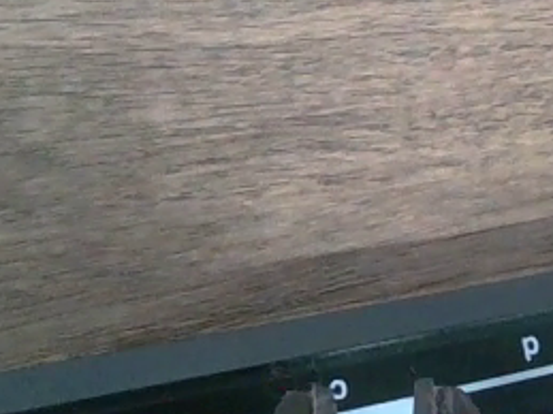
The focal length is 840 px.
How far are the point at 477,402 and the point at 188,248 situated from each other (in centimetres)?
5.2

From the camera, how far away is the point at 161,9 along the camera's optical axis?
0.151m

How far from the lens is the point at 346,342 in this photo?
126 millimetres

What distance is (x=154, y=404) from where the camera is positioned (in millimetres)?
119

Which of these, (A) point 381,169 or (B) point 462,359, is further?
(A) point 381,169

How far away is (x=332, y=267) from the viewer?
0.476 ft

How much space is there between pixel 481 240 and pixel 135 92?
0.067 metres

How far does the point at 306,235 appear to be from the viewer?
0.145 m

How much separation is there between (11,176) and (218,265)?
3.6cm

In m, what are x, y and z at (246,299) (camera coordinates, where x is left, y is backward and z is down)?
(0.005, -0.142, 0.015)

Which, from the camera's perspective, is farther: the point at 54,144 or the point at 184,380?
the point at 54,144

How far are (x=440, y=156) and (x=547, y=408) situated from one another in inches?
1.93

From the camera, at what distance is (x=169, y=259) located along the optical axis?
141 mm

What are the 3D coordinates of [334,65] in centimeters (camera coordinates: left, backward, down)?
(-1.1, -15.4, -2.6)

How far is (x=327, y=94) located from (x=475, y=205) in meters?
0.034

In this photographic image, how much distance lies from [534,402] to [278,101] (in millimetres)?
67

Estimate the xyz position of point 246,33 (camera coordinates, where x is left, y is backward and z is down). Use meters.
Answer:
(0.005, -0.152, -0.032)

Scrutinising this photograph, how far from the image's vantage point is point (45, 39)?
0.479ft

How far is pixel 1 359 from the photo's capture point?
133 millimetres

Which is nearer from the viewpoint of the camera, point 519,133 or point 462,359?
point 462,359

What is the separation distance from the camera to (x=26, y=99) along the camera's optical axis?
0.470ft
